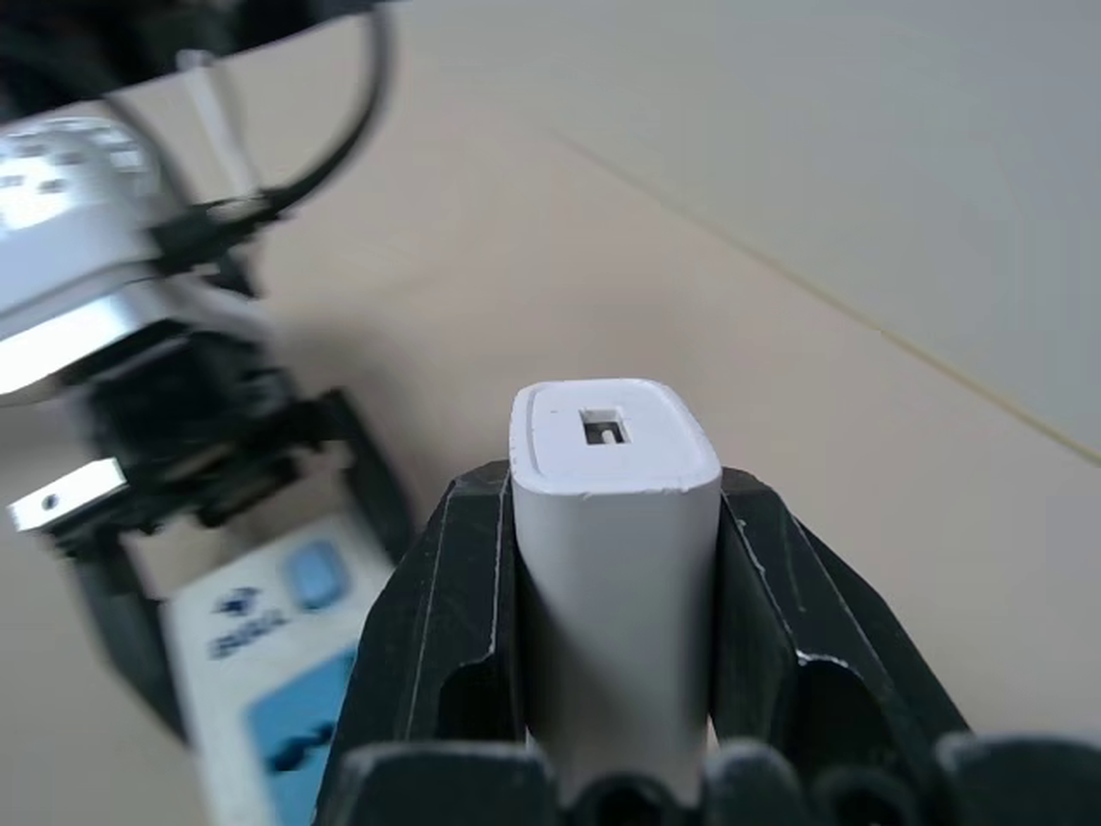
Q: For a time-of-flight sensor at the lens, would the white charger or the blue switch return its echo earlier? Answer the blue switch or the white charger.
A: The white charger.
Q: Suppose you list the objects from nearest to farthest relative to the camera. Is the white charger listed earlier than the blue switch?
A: Yes.
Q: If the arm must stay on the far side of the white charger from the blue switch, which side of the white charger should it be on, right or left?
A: Right.
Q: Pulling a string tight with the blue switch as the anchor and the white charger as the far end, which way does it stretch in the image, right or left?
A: Right.
